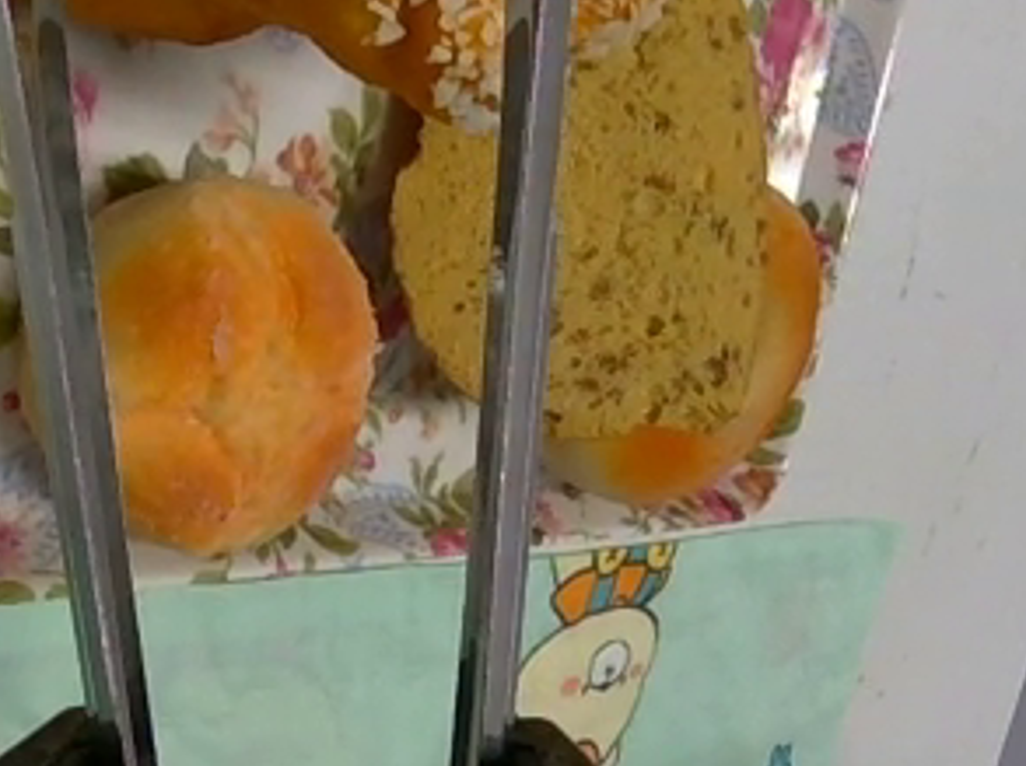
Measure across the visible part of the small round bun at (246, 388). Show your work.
True span ≈ 6.5 cm
Edge pixels: (217, 176), (267, 540)
Span in pixels = sqrt((267 - 217)^2 + (540 - 176)^2) = 367 px
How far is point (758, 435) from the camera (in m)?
0.35
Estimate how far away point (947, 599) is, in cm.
60.0
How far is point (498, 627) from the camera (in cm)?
13.3
